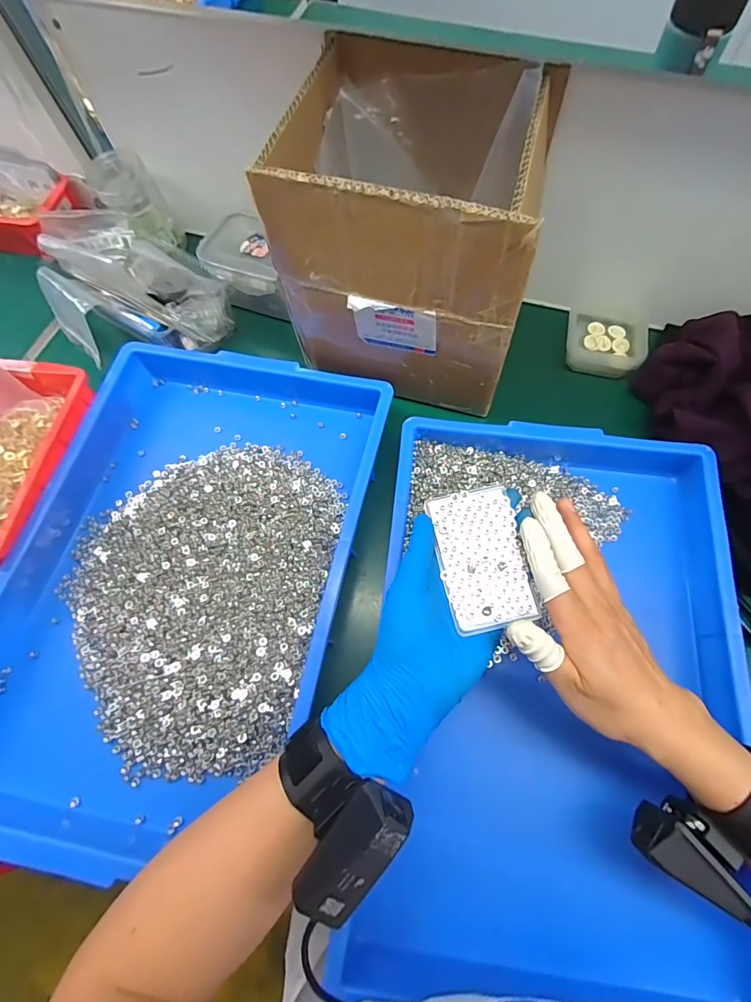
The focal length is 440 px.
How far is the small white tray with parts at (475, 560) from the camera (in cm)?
30.4
